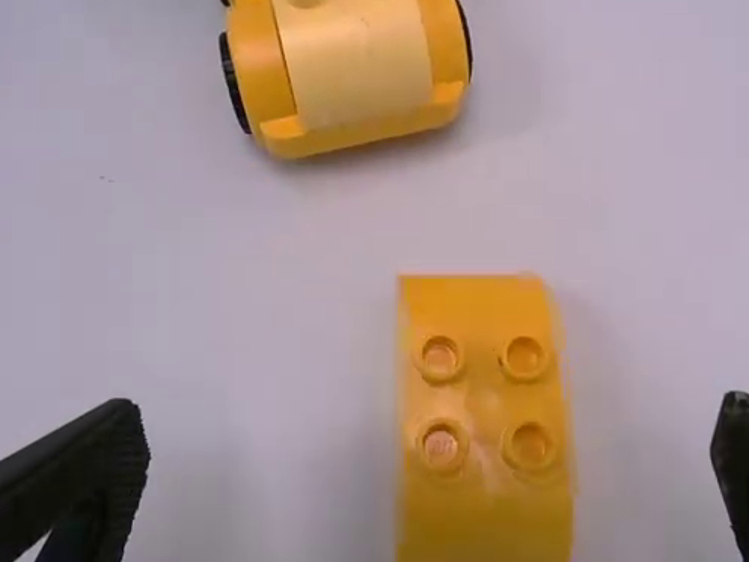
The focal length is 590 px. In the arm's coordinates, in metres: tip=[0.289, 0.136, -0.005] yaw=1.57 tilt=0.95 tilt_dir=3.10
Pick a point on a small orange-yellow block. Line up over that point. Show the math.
Small orange-yellow block: at (483, 449)
Spot straight below the gripper: (426, 437)
Offset right in the image ≈ 0.010 m
Offset up in the image ≈ -0.002 m
Image right, in the arm's axes = (cos(yaw), sin(yaw)) = (cos(1.57), sin(1.57)) = (0.001, 1.000)
Image up, in the arm's axes = (-sin(yaw), cos(yaw)) = (-1.000, 0.001)
Move = offset right × image right + offset up × image up = 0.010 × (0.001, 1.000) + (-0.002) × (-1.000, 0.001) = (0.002, 0.010) m
Goal = tip + move = (0.289, 0.136) + (0.002, 0.010) = (0.291, 0.146) m
Distance to move = √(0.002² + 0.010²) = 0.010 m
Lined up before the move (within 0.02 m)? 0.010 < 0.02, so yes
